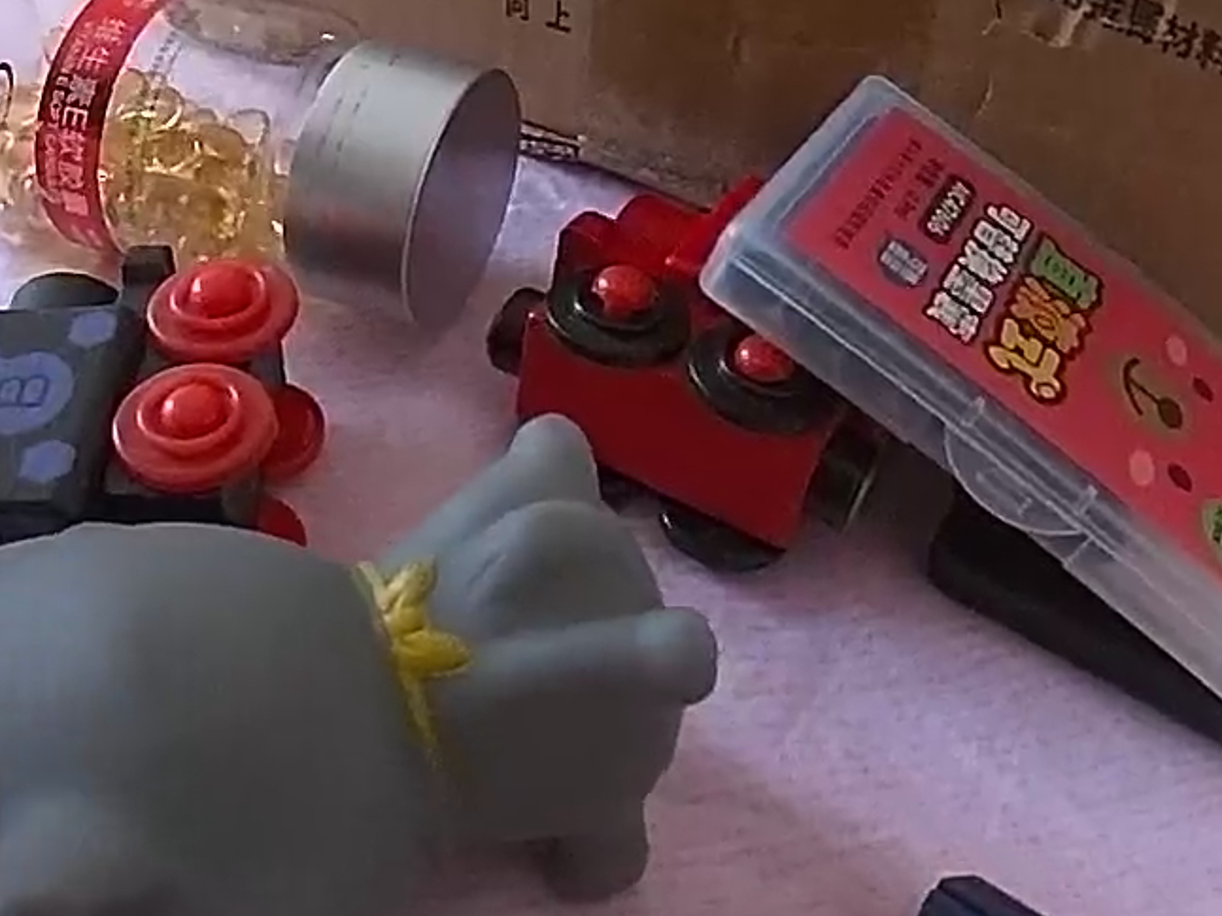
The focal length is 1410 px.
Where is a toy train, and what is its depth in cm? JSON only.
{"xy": [697, 416], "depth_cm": 17.3}
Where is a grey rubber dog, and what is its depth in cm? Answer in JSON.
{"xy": [214, 741], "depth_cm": 12.2}
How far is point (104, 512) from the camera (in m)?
0.160
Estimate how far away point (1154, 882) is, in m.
0.155
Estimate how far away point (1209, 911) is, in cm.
15.3
